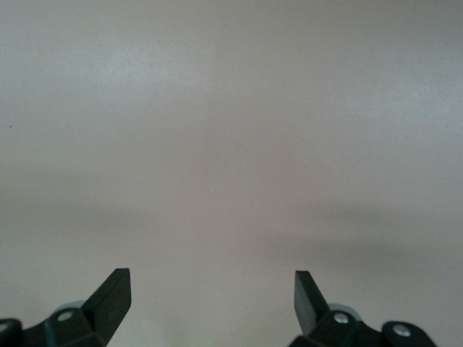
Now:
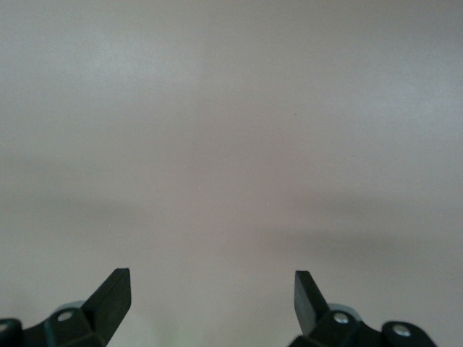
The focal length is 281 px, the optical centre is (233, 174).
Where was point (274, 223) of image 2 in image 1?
[286, 227]
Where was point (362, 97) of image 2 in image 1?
[375, 98]
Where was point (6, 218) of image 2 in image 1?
[20, 221]
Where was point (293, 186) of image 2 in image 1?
[305, 189]
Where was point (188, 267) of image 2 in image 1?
[199, 271]
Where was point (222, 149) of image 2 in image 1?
[234, 151]
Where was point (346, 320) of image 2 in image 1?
on the gripper
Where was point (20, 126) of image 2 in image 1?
[35, 129]
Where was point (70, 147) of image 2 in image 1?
[83, 150]
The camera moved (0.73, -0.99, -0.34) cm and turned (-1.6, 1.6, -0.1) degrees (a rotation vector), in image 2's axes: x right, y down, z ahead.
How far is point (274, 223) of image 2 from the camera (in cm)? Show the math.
Match in image 1: (286, 227)
Lens distortion: small
Corrected for the turn = (286, 227) rotated by (1.6, -1.6, 0.1) degrees = (278, 219)
Shift in x = 278 − 274 = 4 px, too small to triangulate
Depth ≈ 53.4 cm
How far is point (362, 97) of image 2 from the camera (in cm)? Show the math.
Match in image 1: (375, 98)
Lens distortion: small
Corrected for the turn = (375, 98) rotated by (1.6, -1.6, 0.1) degrees = (366, 91)
Shift in y = 91 − 97 = -6 px, too small to triangulate
Depth ≈ 48.2 cm
